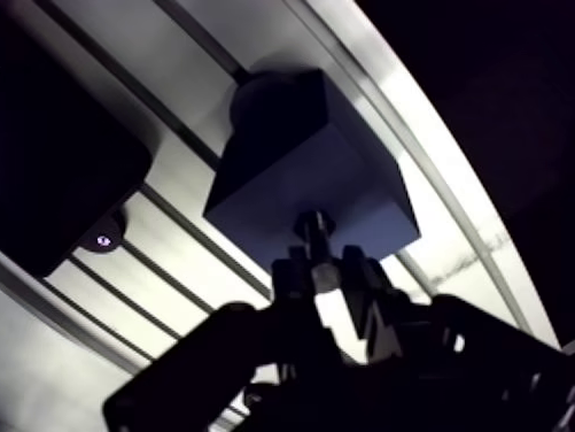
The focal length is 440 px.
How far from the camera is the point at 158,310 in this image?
1.139ft

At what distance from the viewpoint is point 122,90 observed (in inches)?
9.35

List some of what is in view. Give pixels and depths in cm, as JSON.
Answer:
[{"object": "small bolt", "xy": [310, 228], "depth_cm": 19.5}]

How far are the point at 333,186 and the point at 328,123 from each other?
30 mm

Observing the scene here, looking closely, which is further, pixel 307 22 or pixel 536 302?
pixel 536 302

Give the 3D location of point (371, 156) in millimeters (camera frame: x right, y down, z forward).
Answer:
(39, -28, 203)

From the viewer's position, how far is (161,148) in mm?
261

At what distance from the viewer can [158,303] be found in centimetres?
34.2

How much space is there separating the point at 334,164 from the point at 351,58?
0.262ft

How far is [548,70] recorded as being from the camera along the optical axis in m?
1.059

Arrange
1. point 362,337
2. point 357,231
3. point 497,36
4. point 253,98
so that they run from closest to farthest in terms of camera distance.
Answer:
point 362,337 < point 357,231 < point 253,98 < point 497,36

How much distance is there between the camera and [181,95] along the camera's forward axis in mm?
240

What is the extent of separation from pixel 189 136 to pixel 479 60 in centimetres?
105.7

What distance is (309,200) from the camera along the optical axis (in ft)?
0.647

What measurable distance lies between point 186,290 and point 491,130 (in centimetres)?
112.6

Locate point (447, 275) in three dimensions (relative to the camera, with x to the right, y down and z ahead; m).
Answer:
(0.121, 0.044, 0.316)

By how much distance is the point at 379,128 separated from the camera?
250 millimetres

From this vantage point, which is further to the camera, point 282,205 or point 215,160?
point 215,160
